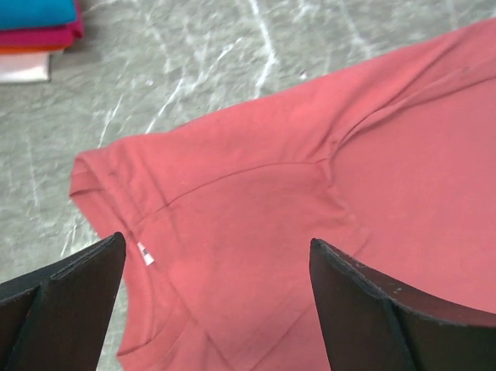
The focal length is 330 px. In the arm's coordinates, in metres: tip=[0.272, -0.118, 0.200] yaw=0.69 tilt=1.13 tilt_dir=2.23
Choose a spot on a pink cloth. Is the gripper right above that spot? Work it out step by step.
Pink cloth: at (64, 35)
Spot straight below the gripper: (209, 269)
Gap right in the picture ~ -0.157 m
Gap up in the picture ~ 0.229 m
Picture right, in the arm's axes = (cos(yaw), sin(yaw)) = (cos(0.69), sin(0.69)) = (0.771, 0.637)
Picture up, in the arm's axes = (-sin(yaw), cos(yaw)) = (-0.637, 0.771)
Move = gap right * picture right + gap up * picture up = -0.157 * (0.771, 0.637) + 0.229 * (-0.637, 0.771) = (-0.267, 0.077) m
Target = tip + move = (0.272, -0.118) + (-0.267, 0.077) = (0.005, -0.041) m
Length of the move = sqrt((-0.267)**2 + 0.077**2) = 0.278 m
Lined up (within 0.02 m)? 0.278 >= 0.02, so no
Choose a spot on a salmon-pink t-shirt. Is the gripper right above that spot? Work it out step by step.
Salmon-pink t-shirt: at (372, 158)
Spot straight below the gripper: (209, 269)
Gap right in the picture ~ 0.177 m
Gap up in the picture ~ 0.124 m
Picture right, in the arm's axes = (cos(yaw), sin(yaw)) = (cos(0.69), sin(0.69)) = (0.771, 0.637)
Picture up, in the arm's axes = (-sin(yaw), cos(yaw)) = (-0.637, 0.771)
Move = gap right * picture right + gap up * picture up = 0.177 * (0.771, 0.637) + 0.124 * (-0.637, 0.771) = (0.057, 0.208) m
Target = tip + move = (0.272, -0.118) + (0.057, 0.208) = (0.329, 0.090) m
Length of the move = sqrt(0.057**2 + 0.208**2) = 0.216 m
Lined up (within 0.02 m)? 0.216 >= 0.02, so no
